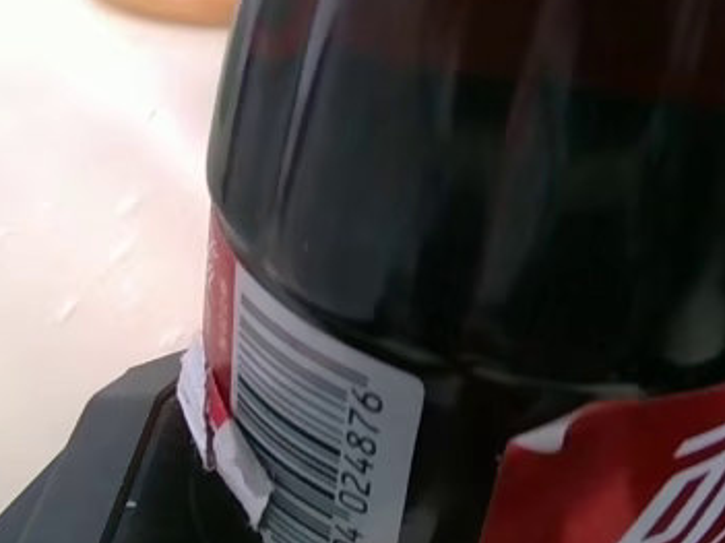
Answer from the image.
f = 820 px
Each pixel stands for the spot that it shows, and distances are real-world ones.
how far the point at (98, 321) from the point at (595, 521)
Tell me briefly.
=> It's about 16.4 cm.
how far the point at (73, 461) from the point at (145, 486)
Tell me briefly.
=> It's about 0.7 cm.
how far the point at (162, 513) from the point at (362, 389)
Tell me briefly.
=> It's about 2.4 cm.
From the camera's point of view, is the point at (162, 513) more than 5 cm away? Answer yes or no.
=> yes
I want to know how far the point at (145, 486) is from the camera. Tell me briefly.
=> About 6.6 cm from the camera.
Checking: how far is the point at (362, 389) from my camera right now? Tell me briefly.
=> Its depth is about 5.5 cm.
How far from the camera would you say the point at (73, 461) is? Tell me briefly.
=> 6.8 cm, roughly.
